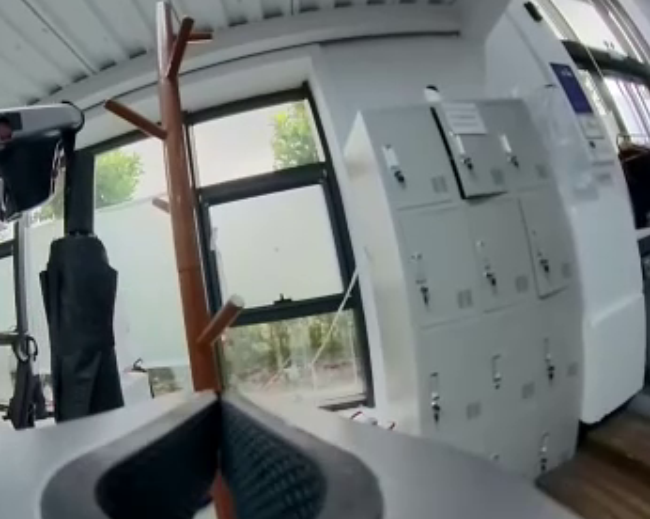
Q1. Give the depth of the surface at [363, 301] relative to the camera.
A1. 1.79 m

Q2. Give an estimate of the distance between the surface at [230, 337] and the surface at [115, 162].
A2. 1.62 m

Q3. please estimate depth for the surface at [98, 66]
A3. 1.30 m

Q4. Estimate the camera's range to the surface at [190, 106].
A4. 1.76 m

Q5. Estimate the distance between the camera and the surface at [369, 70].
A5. 1.75 m

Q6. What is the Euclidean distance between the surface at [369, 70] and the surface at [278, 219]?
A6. 1.17 m

